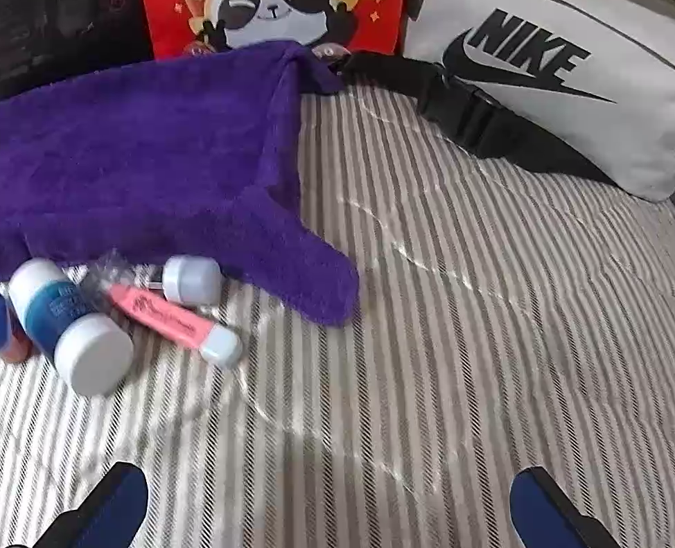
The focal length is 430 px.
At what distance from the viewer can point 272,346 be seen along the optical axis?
0.621 feet

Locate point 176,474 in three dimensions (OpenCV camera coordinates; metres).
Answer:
(-0.066, 0.079, 0.150)

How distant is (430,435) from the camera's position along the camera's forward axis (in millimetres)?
165

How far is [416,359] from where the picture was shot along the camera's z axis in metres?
0.187

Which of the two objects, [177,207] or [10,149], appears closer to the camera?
[177,207]

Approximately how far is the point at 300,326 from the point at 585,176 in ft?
0.842

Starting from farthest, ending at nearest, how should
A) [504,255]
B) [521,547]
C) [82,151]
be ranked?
[82,151], [504,255], [521,547]

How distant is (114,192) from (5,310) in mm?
114

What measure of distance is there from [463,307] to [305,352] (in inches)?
3.21

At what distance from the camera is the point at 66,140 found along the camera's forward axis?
30.1 centimetres

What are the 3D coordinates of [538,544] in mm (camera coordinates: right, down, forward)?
(48, 61, 77)

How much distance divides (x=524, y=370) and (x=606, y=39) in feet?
0.815

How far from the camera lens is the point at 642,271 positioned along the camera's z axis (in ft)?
0.777

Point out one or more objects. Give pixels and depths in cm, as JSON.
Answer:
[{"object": "pink tube", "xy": [176, 319], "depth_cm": 18.4}, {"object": "blue-and-white bottle", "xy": [72, 324], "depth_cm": 15.6}, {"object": "white Nike bag", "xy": [597, 49], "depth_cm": 23.7}]

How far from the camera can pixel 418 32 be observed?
1.104 ft

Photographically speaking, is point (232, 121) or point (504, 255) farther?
point (232, 121)

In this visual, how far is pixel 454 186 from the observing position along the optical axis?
0.886 feet

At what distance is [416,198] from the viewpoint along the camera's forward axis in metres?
0.259
